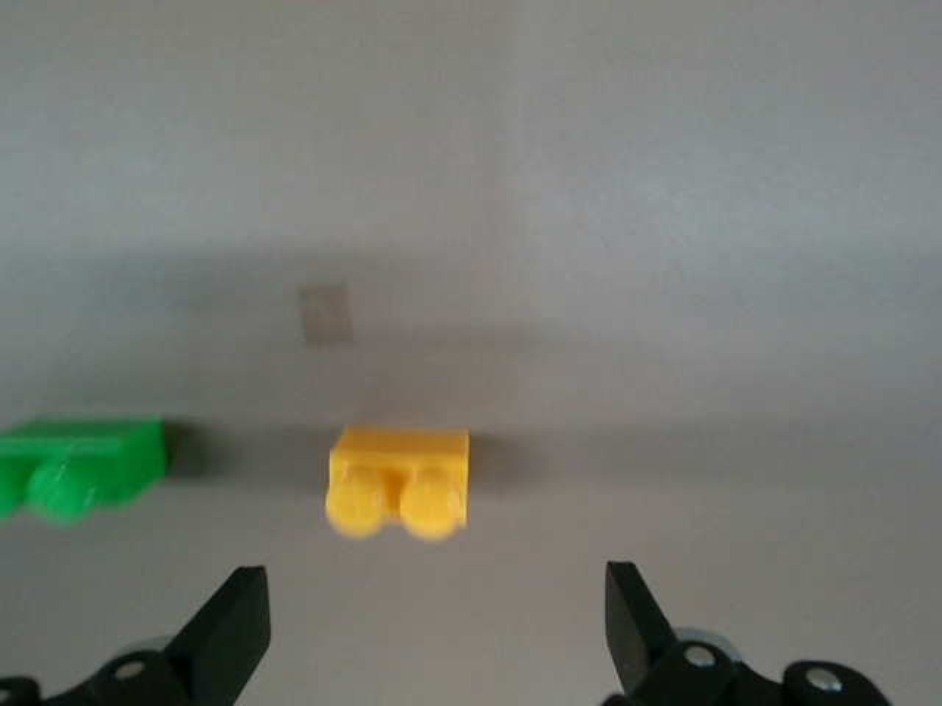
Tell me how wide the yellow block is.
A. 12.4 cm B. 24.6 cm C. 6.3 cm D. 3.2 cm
C
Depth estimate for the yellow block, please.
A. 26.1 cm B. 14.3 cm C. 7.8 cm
A
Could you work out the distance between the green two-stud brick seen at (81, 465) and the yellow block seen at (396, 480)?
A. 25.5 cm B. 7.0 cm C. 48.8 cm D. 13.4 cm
D
